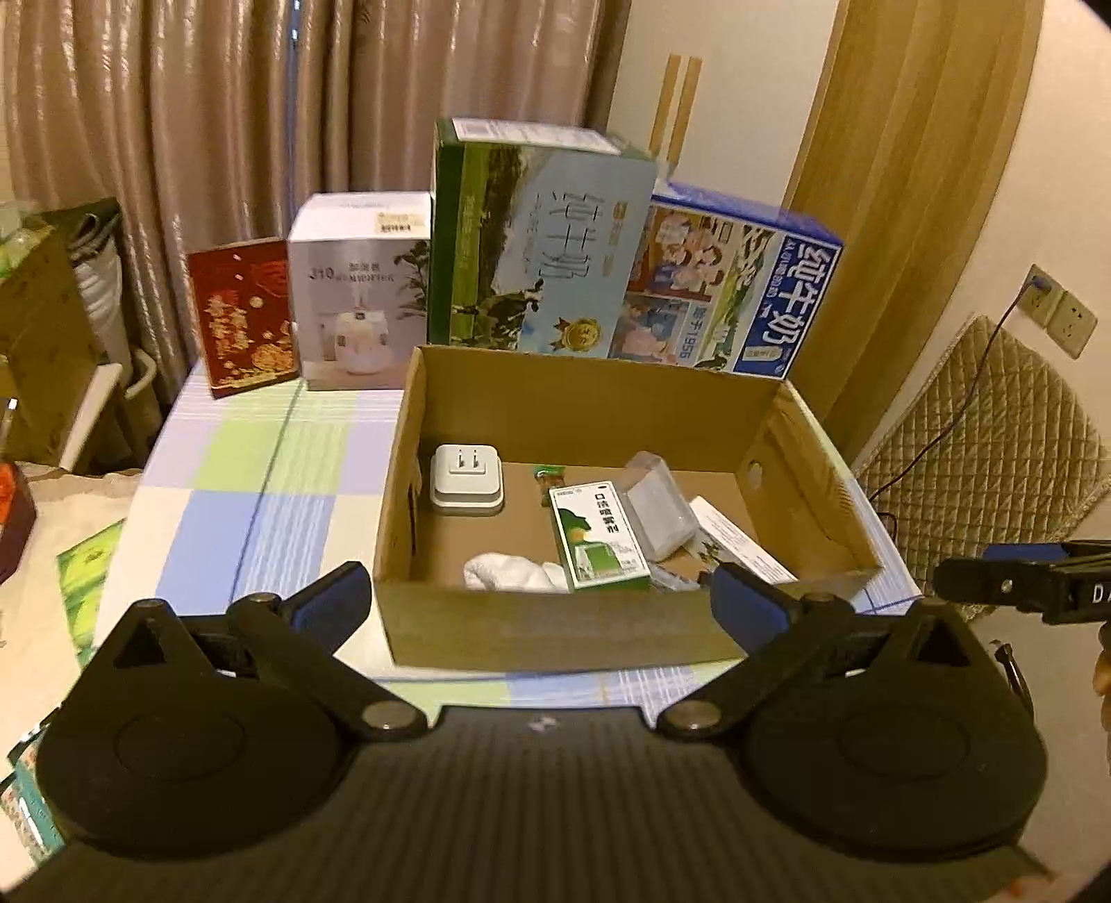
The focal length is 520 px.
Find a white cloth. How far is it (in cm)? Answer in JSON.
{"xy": [514, 574], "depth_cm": 36.5}
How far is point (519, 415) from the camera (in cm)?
45.3
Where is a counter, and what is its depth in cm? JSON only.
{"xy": [278, 487], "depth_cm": 43.1}
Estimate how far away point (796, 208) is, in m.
0.598
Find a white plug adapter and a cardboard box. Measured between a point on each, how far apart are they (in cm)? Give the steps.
White plug adapter: pixel (466, 480), depth ~ 43.7 cm
Cardboard box: pixel (556, 629), depth ~ 29.3 cm
Offset across the image ~ 10.7 cm
Depth offset = 43.7 - 29.3 = 14.4 cm
Straight-line distance = sqrt(offset across the image**2 + depth offset**2) = sqrt(10.7**2 + 14.4**2) = 17.9 cm
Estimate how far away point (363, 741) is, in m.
0.055
